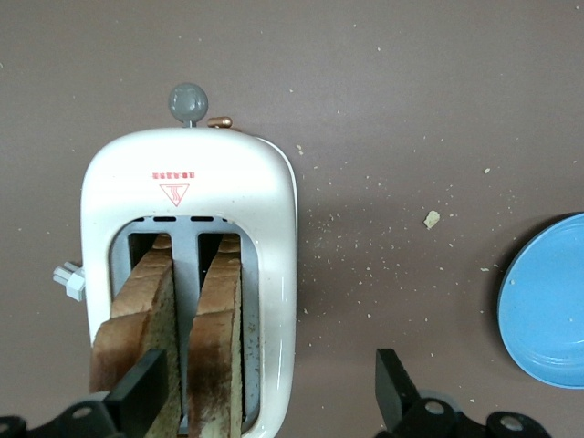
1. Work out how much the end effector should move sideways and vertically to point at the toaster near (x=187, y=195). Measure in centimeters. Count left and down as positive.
+5.1, -7.4
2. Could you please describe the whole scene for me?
A white toaster seen from above holds two slices of bread, with a grey round knob at one end. A blue plate is partly visible on the right, and crumbs are scattered over the brownish-grey surface. Two dark gripper fingers reach in from the bottom edge.
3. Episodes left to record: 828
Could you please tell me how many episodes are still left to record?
828 episodes
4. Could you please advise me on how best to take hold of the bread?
Gently, by its flat sides.
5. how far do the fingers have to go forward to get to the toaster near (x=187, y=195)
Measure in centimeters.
4.3
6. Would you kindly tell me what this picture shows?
It shows a white toaster with two slices of bread in its slots, next to a blue plate on a brownish-grey surface.
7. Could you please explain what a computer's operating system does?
It manages the computer's hardware and lets other programs run.
